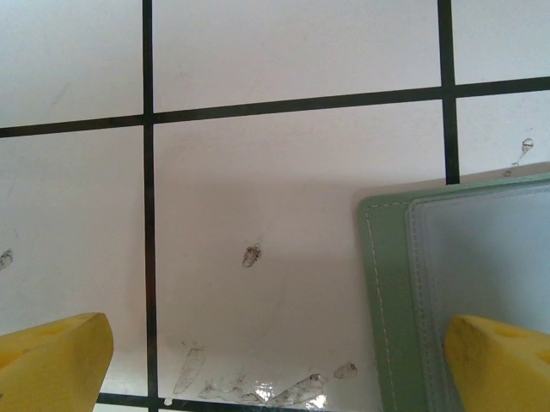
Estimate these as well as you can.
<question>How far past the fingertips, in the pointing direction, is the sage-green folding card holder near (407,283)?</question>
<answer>0.5 in</answer>
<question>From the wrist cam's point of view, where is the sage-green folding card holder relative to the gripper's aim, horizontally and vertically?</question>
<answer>1.5 in right; 0.2 in up</answer>
